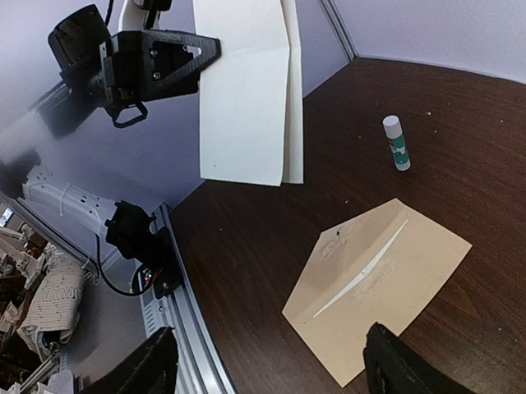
Question: Gripper's trailing side when heading for the envelope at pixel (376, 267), camera view: left or right?
Answer: Left

Question: If the robot turns its camera a little to the right, does the envelope move toward the middle of the view?
Answer: Yes

